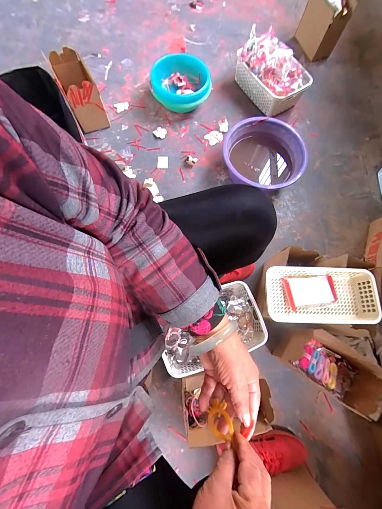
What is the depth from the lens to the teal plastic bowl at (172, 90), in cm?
91.9
